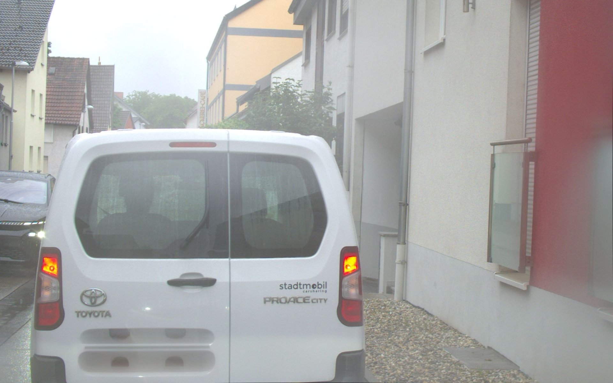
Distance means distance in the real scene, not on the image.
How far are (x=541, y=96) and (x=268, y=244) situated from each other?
437 centimetres

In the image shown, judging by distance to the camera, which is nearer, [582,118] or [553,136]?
[582,118]

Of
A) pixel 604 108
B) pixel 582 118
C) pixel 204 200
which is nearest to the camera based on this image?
pixel 204 200

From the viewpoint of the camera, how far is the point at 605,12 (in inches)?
283

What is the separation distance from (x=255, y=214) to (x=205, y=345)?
2.30 ft

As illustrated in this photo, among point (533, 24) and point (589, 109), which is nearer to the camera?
point (589, 109)

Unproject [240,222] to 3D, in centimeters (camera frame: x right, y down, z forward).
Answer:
(-32, 18, 557)

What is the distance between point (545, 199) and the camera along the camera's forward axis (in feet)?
27.5

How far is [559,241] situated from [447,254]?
12.9 feet

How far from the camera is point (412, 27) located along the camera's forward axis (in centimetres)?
1476

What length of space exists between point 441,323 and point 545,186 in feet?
11.6

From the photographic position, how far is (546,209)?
8400 millimetres

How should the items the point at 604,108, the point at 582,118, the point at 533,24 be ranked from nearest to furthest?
the point at 604,108, the point at 582,118, the point at 533,24

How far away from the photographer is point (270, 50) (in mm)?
54264

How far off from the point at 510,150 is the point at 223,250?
14.7 ft

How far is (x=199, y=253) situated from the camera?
5508mm

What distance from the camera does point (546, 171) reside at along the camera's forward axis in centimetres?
840

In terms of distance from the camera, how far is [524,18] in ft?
30.8

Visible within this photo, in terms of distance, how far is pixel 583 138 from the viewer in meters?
7.55

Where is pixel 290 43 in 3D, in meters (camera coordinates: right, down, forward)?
(-0.68, -7.12, 54.32)

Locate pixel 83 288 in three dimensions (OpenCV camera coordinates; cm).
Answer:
(-110, 50, 544)

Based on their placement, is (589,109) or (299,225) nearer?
(299,225)

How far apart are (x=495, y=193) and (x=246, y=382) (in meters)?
5.09
